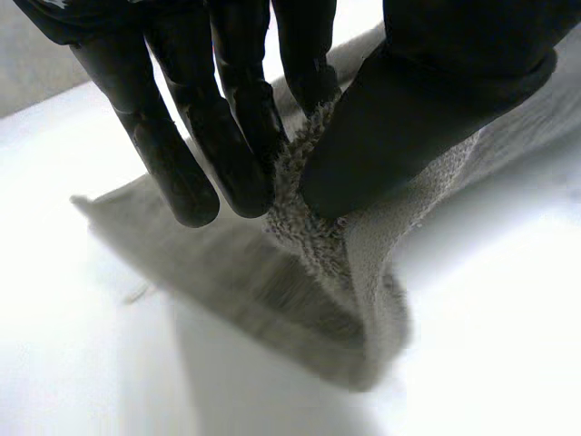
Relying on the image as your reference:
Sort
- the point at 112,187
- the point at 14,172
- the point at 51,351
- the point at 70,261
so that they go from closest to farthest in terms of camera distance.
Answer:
1. the point at 51,351
2. the point at 70,261
3. the point at 112,187
4. the point at 14,172

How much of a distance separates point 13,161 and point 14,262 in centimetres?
23.5

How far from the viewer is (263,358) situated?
0.633 ft

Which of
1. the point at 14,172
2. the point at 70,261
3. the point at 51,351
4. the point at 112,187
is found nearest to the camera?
the point at 51,351

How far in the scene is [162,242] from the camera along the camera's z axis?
0.272 metres

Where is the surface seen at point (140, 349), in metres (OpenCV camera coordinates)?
(-0.089, 0.076, 0.209)

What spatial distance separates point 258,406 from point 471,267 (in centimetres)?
14.1

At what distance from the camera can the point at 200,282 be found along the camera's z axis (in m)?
0.235

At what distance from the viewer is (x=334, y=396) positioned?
0.175m

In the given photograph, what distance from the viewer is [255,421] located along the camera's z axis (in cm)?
17.4

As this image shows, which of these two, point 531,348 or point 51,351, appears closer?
point 531,348

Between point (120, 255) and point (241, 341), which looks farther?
point (120, 255)

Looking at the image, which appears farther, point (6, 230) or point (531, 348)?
point (6, 230)

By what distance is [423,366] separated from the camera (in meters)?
0.177

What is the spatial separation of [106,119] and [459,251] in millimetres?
473

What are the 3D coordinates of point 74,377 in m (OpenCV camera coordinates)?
(-0.127, 0.092, 0.207)

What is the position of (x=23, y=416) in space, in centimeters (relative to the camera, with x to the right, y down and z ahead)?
(-15.1, 11.0, 19.9)

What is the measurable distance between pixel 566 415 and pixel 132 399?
0.209m

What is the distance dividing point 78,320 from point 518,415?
256 millimetres

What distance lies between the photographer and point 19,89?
610mm

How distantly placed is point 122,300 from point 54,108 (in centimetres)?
50.1

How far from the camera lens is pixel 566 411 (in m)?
0.156

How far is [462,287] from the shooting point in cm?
19.9
